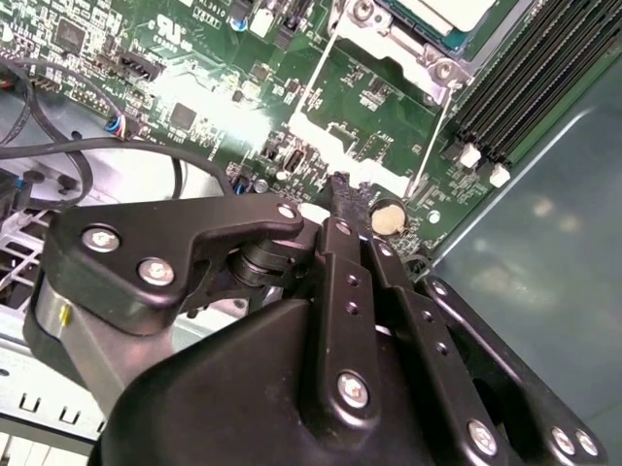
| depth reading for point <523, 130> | 19 cm |
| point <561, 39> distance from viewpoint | 17 cm |
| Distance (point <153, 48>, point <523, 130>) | 18 cm |
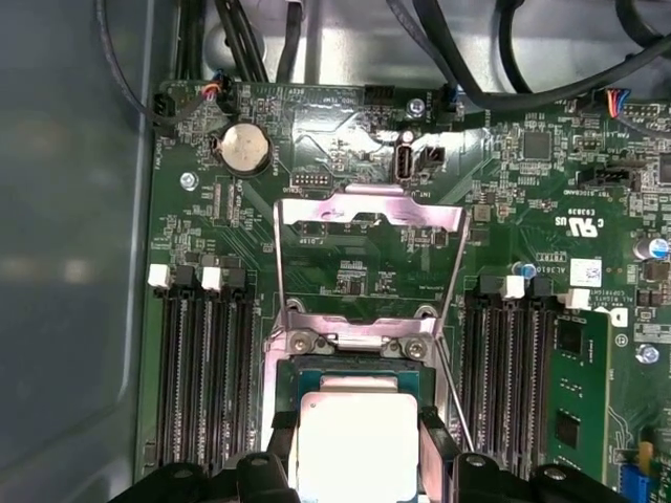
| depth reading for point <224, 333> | 17 cm |
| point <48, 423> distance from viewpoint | 12 cm |
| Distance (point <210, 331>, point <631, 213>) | 18 cm |
